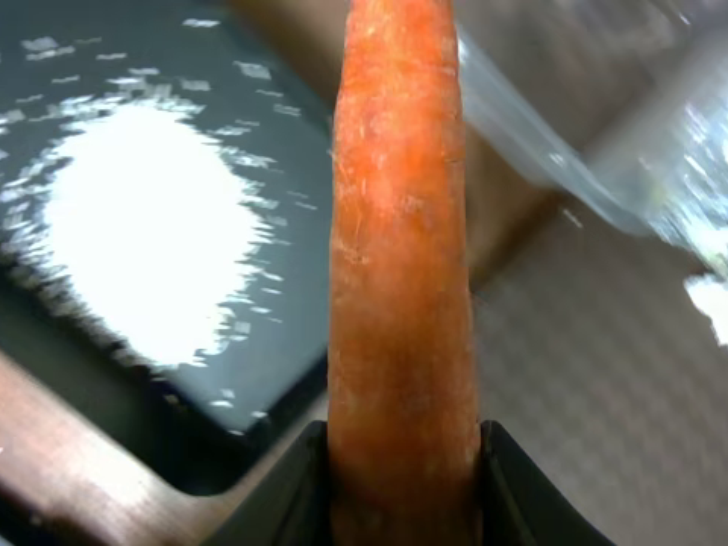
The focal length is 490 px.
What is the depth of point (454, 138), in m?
0.092
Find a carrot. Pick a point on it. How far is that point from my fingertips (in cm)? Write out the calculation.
Where the fingertips would meet: pixel (392, 448), depth ≈ 9.5 cm
Carrot: pixel (404, 433), depth ≈ 7.7 cm
Forward = object depth − fingertip depth = 7.7 − 9.5 = -1.8 cm
Right of the fingertips ≈ 0.2 cm
Down from the fingertips ≈ -0.9 cm
Distance = √(forward² + right² + down²) = √((-1.8)² + 0.2² + (-0.9)²) = 2.0 cm
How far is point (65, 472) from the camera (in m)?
0.281
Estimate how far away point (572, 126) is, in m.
0.255
